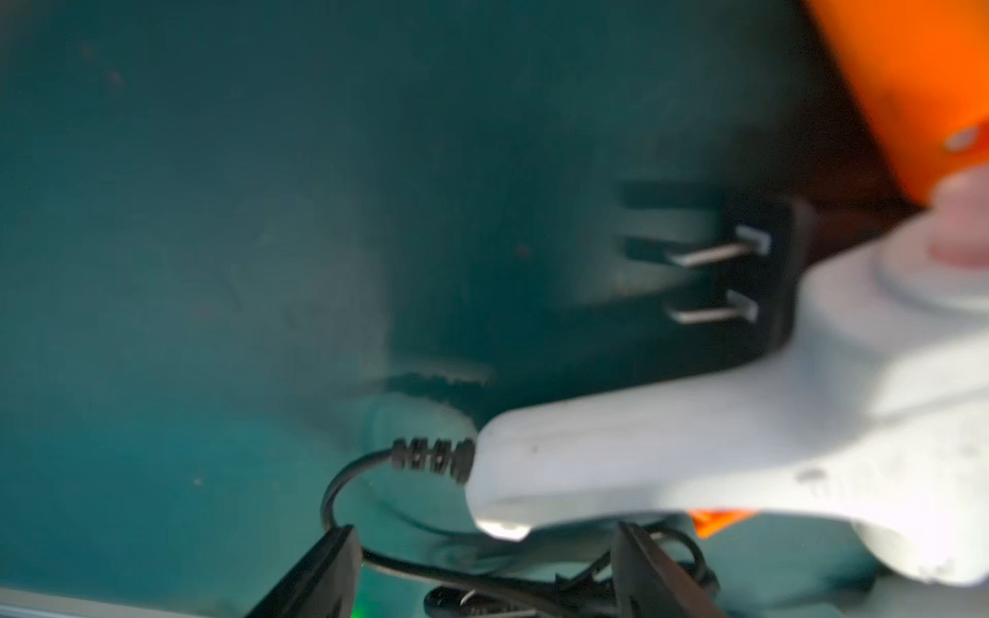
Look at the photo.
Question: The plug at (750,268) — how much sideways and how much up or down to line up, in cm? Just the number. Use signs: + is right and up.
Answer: [5.2, 6.8]

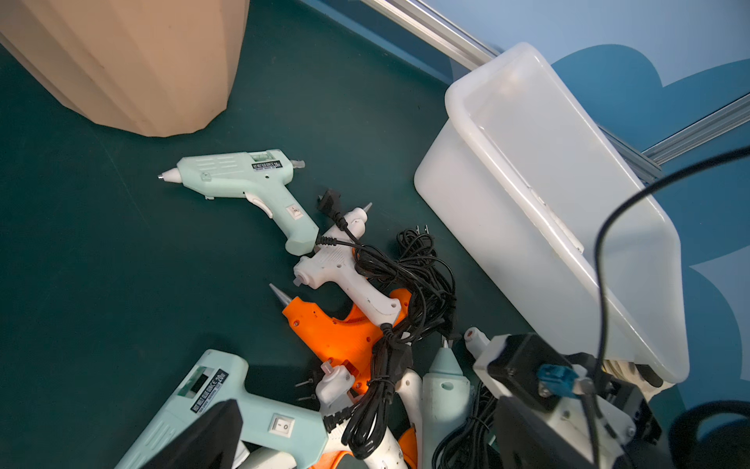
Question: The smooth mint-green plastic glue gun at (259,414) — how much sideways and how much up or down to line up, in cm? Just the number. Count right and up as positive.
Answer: [-7.4, -8.1]

